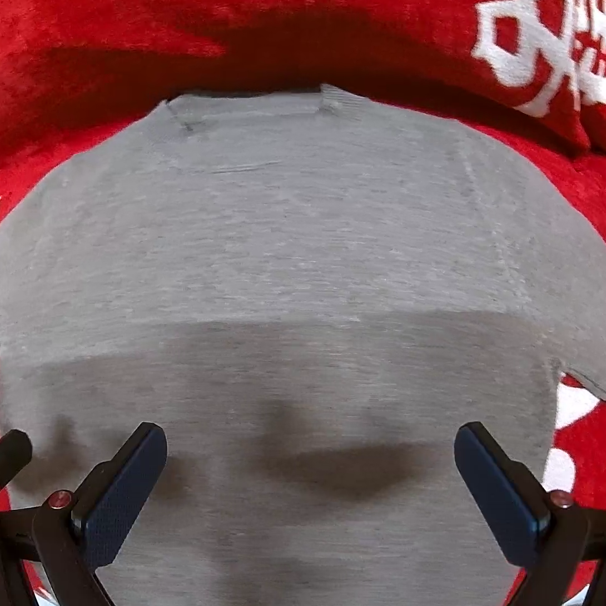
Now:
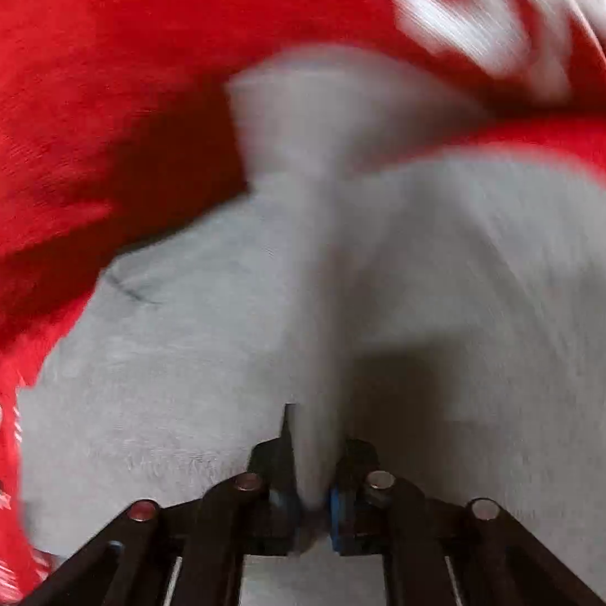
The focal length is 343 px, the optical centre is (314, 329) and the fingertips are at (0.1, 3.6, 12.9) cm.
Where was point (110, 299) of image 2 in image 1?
[159, 128]
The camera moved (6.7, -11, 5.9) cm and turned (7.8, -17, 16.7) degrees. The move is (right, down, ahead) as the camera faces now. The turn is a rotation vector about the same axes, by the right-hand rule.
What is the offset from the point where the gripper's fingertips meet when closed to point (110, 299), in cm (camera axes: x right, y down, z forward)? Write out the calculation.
In image 1: (159, 128)
Lens distortion: too large to triangulate
Depth by eye: about 26.1 cm
Right of the camera: about -17.8 cm
Down from the camera: about -2.6 cm
Offset = (right, down, depth) - fingertips = (-17.8, -2.6, 26.1) - (0.1, 3.6, 12.9) = (-17.9, -6.2, 13.2) cm
If I closed now, would that point be between the fingertips? no
